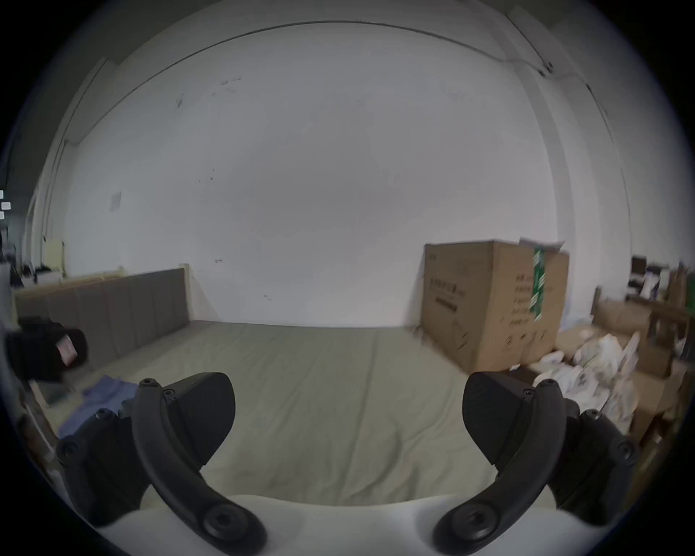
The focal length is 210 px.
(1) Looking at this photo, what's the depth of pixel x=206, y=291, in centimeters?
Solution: Pixel x=206, y=291 appears at a camera distance of 112.6 cm.
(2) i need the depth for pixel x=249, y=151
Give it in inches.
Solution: In this image, the depth of pixel x=249, y=151 is roughly 40.7 in.
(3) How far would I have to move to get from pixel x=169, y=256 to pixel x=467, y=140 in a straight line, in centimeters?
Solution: Going straight from pixel x=169, y=256 to pixel x=467, y=140 covers 220.4 cm.
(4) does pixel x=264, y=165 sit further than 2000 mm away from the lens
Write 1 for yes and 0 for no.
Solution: 0
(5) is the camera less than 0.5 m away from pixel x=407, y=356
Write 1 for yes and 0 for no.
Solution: 0
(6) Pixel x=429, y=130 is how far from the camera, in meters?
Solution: The z-distance from the camera to pixel x=429, y=130 is 1.041 m.
